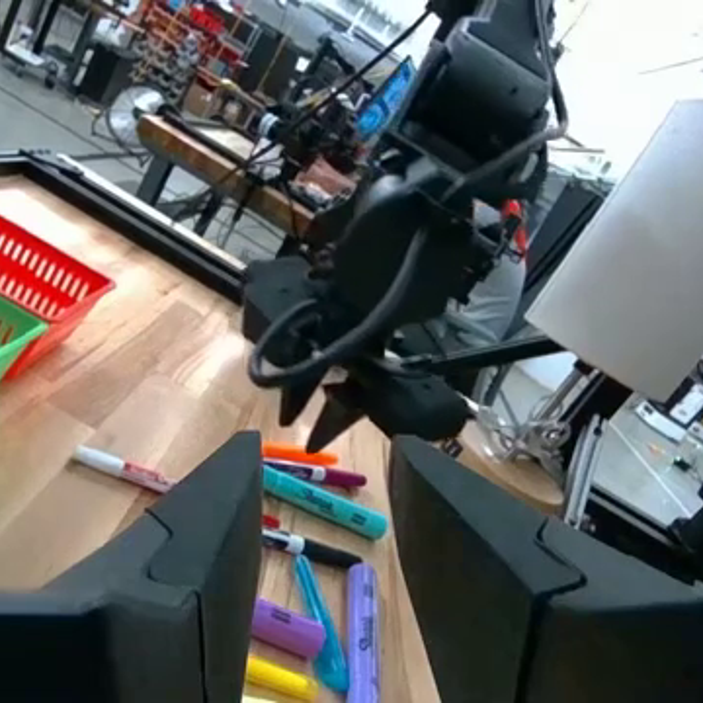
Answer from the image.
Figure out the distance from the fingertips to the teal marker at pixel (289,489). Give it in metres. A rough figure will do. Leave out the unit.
0.35

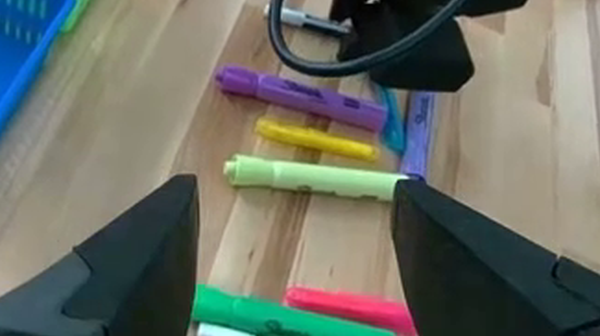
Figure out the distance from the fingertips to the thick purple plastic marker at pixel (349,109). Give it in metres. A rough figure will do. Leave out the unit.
0.31

